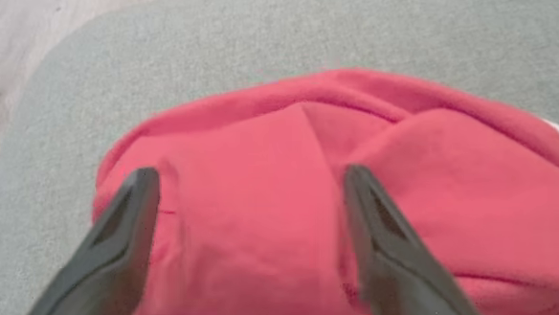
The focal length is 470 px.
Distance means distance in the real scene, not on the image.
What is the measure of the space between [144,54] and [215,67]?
0.202 ft

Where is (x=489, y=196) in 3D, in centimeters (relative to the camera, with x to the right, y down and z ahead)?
(5.7, 1.1, 13.0)

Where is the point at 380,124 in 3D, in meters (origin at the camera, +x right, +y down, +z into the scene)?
(0.032, -0.011, 0.152)

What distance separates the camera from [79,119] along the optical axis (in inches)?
11.49

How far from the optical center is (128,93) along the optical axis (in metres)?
0.30

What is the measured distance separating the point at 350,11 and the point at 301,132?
18.8cm

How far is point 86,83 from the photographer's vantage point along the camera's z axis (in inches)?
12.34

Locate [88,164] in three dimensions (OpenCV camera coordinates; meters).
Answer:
(-0.112, 0.004, 0.268)

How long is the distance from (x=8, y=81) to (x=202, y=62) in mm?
756

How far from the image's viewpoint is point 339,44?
11.22 inches

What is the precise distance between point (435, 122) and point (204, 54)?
197 millimetres

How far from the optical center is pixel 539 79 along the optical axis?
247 mm

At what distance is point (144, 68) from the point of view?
0.31 metres

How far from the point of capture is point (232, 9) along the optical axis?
330 mm

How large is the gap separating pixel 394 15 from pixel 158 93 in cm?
15.6

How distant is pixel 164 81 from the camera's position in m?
0.29

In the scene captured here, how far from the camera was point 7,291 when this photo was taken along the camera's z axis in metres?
0.23
